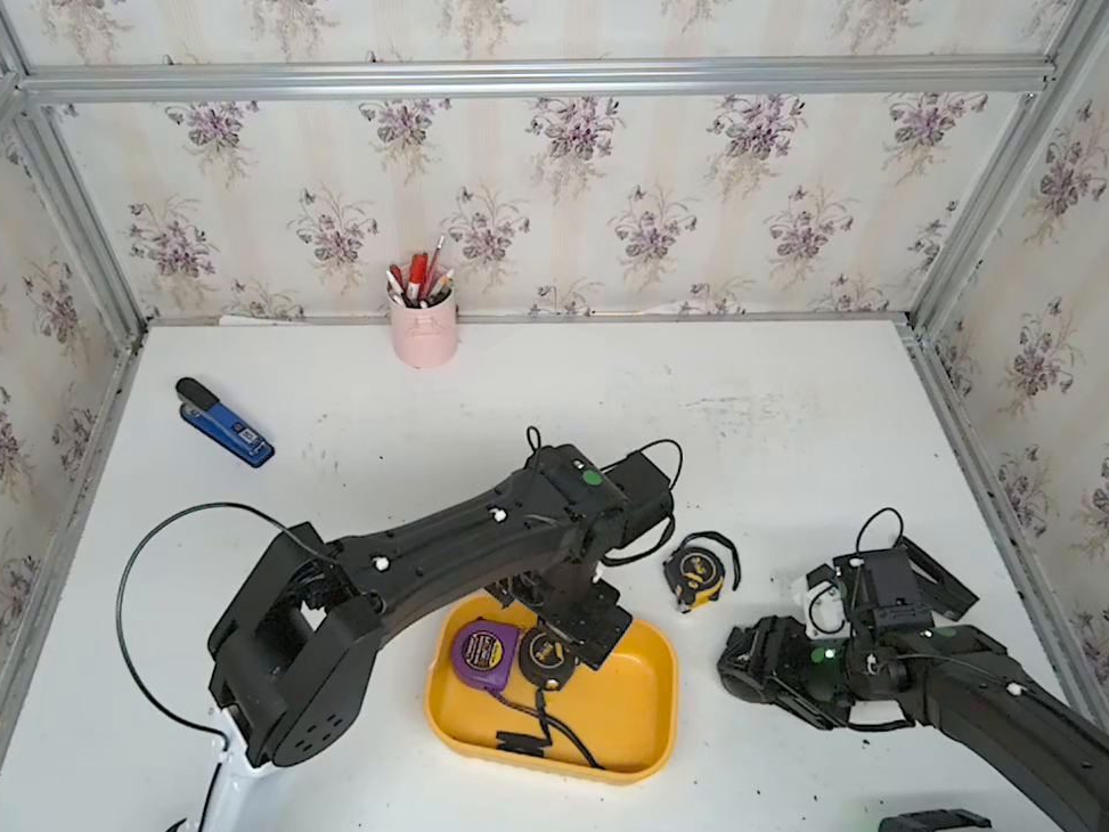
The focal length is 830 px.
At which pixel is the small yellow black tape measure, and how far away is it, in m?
(694, 572), 0.939 m
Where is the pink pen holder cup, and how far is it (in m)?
(422, 337), 1.121 m
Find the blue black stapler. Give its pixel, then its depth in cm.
(202, 409), 106.8 cm
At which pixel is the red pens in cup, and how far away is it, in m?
(418, 285), 1.133 m
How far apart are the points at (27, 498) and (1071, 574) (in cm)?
125.5
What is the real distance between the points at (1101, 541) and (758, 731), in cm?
45.7
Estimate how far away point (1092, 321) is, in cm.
95.3
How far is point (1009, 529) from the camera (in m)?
1.06
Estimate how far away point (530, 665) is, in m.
0.87
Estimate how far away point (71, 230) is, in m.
1.10
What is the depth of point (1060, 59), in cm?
94.8
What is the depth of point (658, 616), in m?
0.94
